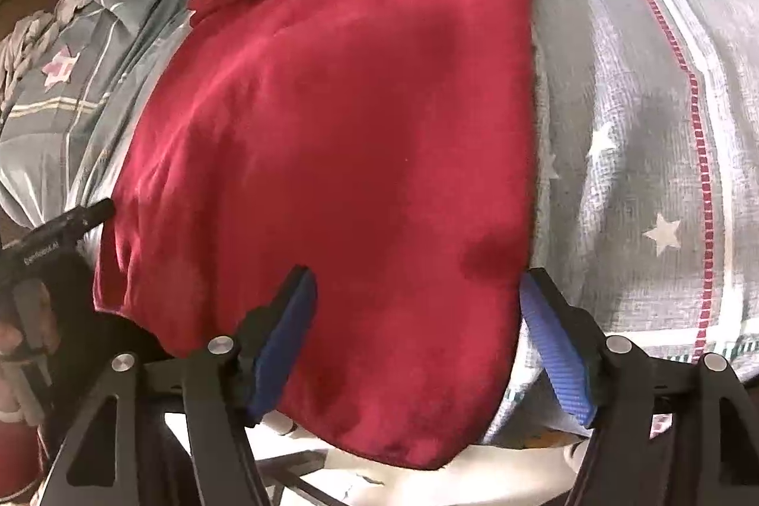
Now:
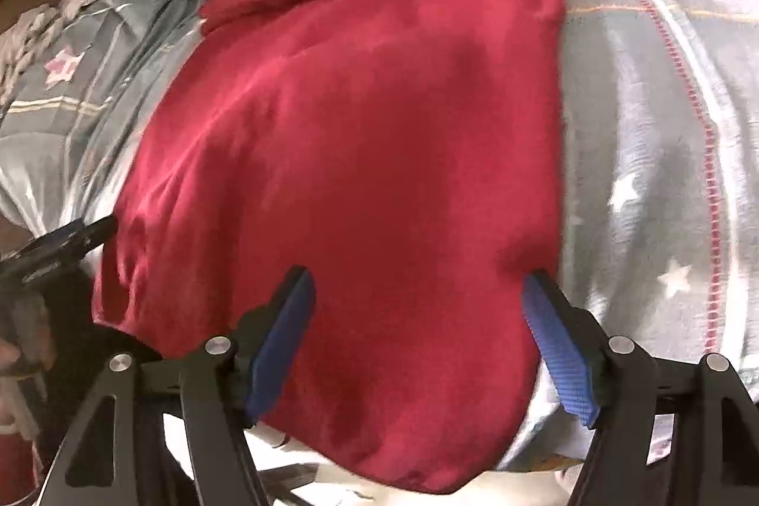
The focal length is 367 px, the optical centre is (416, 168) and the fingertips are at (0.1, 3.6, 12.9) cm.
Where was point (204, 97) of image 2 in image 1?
[192, 84]
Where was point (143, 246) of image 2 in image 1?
[137, 231]
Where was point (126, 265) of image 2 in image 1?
[123, 252]
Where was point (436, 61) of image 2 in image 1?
[409, 31]
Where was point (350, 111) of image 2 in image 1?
[326, 86]
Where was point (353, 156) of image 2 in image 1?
[329, 129]
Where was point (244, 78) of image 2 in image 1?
[227, 63]
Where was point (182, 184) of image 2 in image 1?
[170, 168]
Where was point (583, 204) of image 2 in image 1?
[558, 159]
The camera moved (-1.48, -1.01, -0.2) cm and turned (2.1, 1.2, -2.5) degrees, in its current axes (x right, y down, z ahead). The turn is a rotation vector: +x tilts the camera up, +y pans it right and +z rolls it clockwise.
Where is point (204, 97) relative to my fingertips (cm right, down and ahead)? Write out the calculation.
Same point in image 1: (192, 84)
Lens distortion: too large to triangulate
Depth by eye ≈ 24.3 cm
Right of the camera ≈ -16.2 cm
Down from the camera ≈ -5.4 cm
Offset = (right, down, depth) - fingertips = (-16.2, -5.4, 24.3) - (0.1, 3.6, 12.9) = (-16.3, -9.0, 11.4) cm
Between the fingers? no
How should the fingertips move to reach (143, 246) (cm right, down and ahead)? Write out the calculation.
Same point in image 1: (137, 231)
Lens distortion: too large to triangulate
Depth by eye ≈ 20.2 cm
Right of the camera ≈ -19.3 cm
Down from the camera ≈ 5.5 cm
Offset = (right, down, depth) - fingertips = (-19.3, 5.5, 20.2) - (0.1, 3.6, 12.9) = (-19.4, 1.9, 7.3) cm
Between the fingers? no
